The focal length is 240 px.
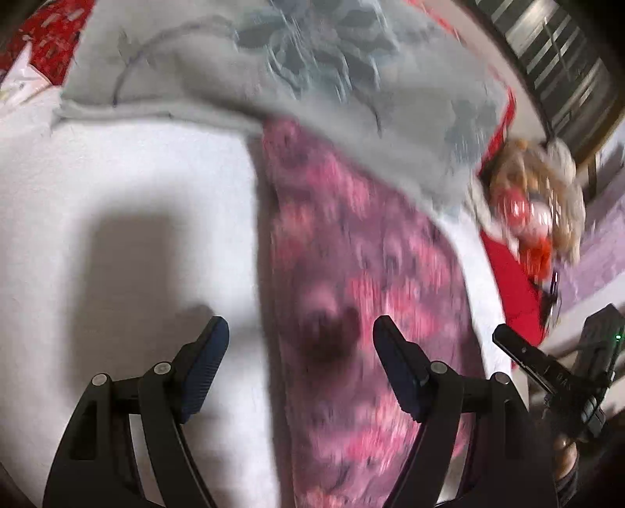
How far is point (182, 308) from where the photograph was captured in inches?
5.61

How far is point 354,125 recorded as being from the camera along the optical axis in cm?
26.2

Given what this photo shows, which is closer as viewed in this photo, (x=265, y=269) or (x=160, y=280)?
(x=160, y=280)

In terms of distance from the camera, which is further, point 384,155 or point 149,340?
point 384,155

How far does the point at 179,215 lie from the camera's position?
0.567 ft

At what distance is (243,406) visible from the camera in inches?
5.05

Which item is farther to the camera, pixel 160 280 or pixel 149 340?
pixel 160 280

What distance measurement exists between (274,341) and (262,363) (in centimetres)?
1.9

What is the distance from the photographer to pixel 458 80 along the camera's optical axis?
229 millimetres

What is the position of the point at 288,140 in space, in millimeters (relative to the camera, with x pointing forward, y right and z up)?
(217, -14, 113)

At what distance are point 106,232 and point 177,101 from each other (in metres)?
0.169

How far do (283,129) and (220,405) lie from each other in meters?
0.247

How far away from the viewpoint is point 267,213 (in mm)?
215

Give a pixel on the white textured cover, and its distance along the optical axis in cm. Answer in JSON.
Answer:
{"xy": [129, 187], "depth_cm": 16.0}

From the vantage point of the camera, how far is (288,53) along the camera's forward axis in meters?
0.189

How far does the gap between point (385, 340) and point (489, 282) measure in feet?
1.413

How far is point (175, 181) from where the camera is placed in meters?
0.185

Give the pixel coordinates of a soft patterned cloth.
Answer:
(363,296)

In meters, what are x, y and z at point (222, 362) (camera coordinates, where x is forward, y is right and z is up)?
(0.138, -0.052, -0.068)
